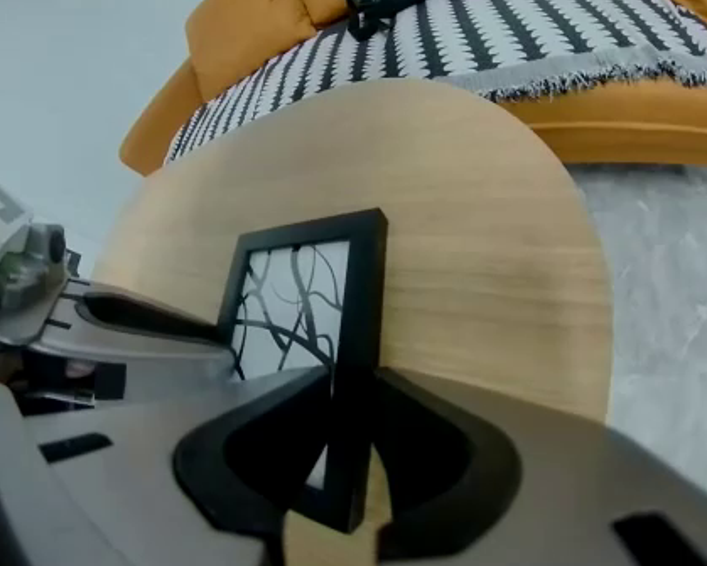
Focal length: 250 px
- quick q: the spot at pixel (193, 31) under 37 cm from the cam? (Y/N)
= N
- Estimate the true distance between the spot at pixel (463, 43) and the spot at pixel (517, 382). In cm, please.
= 41.5
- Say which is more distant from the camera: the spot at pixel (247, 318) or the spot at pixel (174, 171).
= spot at pixel (174, 171)
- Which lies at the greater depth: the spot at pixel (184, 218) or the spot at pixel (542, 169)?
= spot at pixel (184, 218)
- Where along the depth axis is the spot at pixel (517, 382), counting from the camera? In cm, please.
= 9.0
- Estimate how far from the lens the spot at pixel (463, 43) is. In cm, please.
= 24.8
